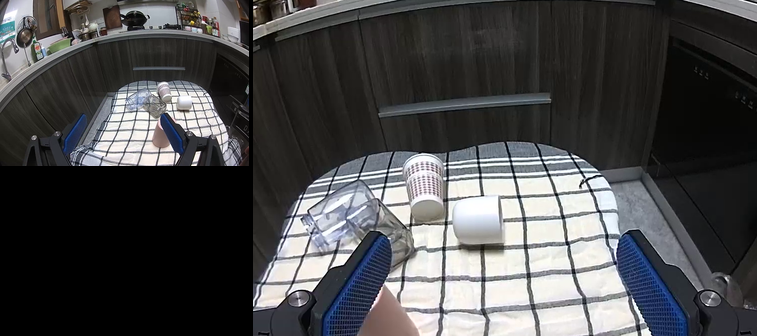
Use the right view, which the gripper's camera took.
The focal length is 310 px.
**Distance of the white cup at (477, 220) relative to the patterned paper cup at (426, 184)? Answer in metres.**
About 0.118 metres.

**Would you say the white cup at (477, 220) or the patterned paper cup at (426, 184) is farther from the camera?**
The patterned paper cup.

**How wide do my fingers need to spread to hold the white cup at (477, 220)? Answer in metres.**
About 0.069 metres.

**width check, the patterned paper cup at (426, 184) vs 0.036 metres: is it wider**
Yes.

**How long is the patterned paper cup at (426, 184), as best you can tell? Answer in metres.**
About 0.116 metres.

